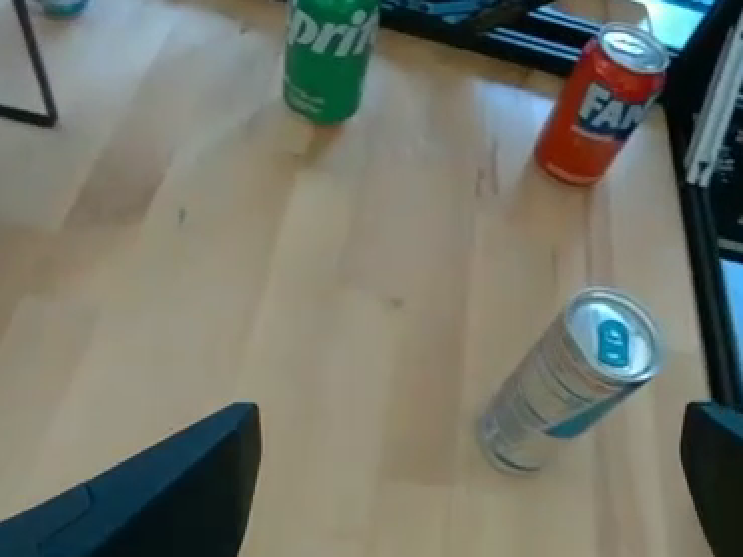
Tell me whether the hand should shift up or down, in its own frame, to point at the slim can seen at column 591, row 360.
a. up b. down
b. down
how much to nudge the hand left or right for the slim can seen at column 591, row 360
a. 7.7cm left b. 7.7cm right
b. 7.7cm right
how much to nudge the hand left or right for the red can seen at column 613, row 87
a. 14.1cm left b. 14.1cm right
b. 14.1cm right
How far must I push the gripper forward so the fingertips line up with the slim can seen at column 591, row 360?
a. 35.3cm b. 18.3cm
b. 18.3cm
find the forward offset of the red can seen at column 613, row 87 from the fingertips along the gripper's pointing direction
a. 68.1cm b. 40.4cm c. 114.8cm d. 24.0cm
b. 40.4cm
